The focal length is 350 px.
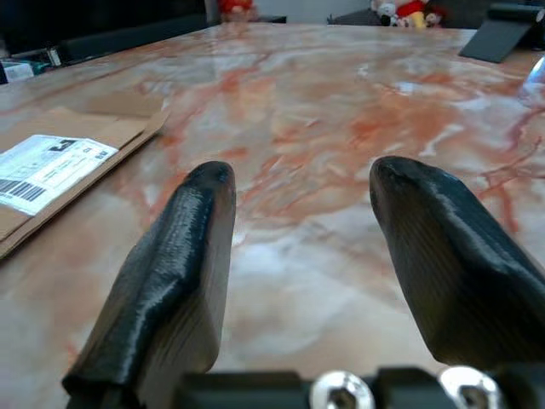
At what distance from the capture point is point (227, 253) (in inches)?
3.36

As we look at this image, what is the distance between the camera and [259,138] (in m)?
0.324

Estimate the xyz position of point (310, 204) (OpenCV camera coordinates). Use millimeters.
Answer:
(29, 4, 236)

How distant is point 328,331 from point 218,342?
3.68 inches

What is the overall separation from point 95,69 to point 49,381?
0.594 m

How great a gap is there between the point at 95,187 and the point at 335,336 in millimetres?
218

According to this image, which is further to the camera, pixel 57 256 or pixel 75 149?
pixel 75 149

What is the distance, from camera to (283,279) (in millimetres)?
183

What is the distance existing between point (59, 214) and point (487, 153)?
0.330 metres

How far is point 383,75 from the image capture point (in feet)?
1.488

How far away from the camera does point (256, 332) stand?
15.9cm

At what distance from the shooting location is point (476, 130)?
30.5 cm

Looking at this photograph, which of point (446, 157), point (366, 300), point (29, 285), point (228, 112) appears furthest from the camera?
point (228, 112)

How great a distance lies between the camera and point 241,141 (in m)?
0.321

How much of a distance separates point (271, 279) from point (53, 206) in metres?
0.168

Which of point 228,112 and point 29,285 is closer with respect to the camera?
point 29,285

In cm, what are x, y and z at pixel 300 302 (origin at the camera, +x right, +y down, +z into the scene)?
(1.6, 5.2, 17.0)

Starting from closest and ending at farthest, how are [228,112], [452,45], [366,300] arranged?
[366,300] < [228,112] < [452,45]

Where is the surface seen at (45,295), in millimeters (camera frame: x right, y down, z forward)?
(-120, 53, 188)

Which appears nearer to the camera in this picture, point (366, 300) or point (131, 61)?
point (366, 300)

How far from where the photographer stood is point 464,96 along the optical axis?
0.375 meters

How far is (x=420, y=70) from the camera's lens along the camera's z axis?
46.3 centimetres

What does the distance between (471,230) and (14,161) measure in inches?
13.50
